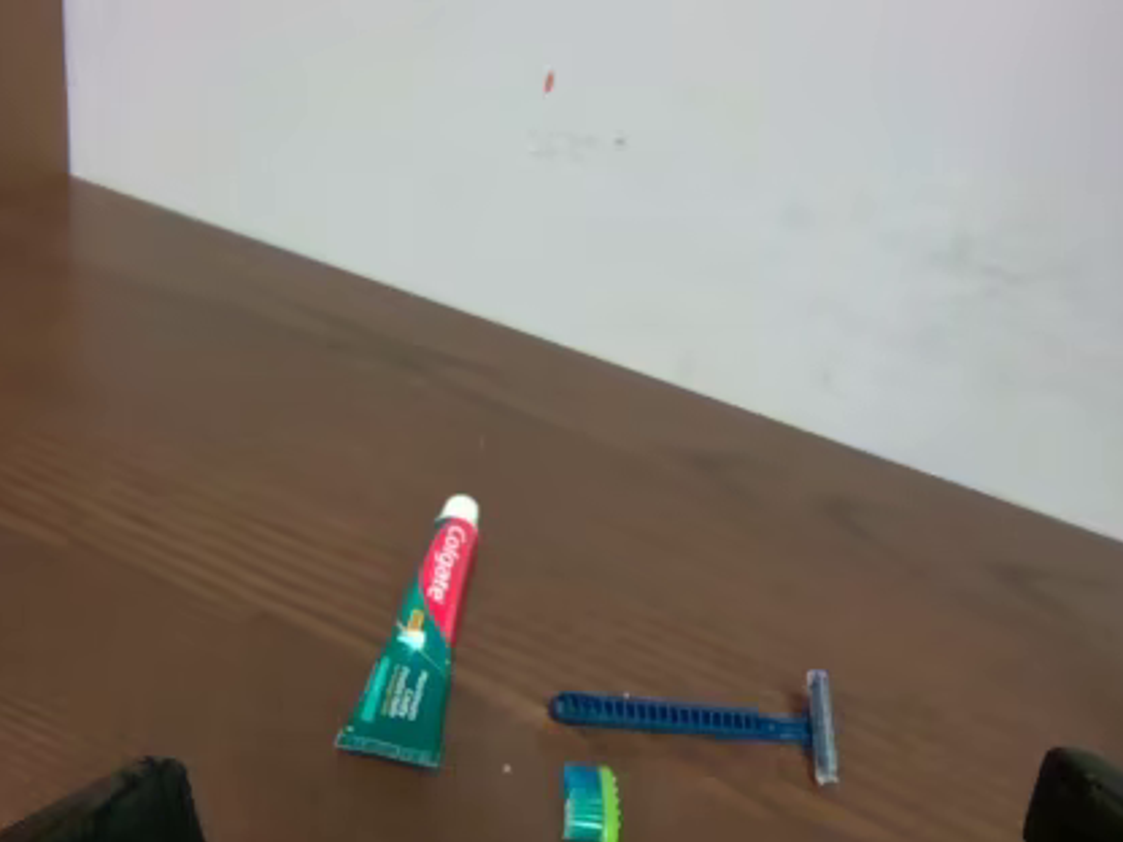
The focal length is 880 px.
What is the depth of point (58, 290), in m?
0.518
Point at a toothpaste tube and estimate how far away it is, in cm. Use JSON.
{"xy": [390, 730], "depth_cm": 29.6}
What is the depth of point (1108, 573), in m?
0.553
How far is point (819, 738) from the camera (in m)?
0.345
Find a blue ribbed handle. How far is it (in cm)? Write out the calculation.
Pixel: (576, 711)
Endpoints: (552, 706), (807, 730)
Size in the image = sqrt((807 - 552)**2 + (730 - 706)**2) = 256 px
True size ~ 10.5 cm
Distance from the camera = focal length * true size / size in the image = 880 * 10.5 / 256 = 36.1 cm
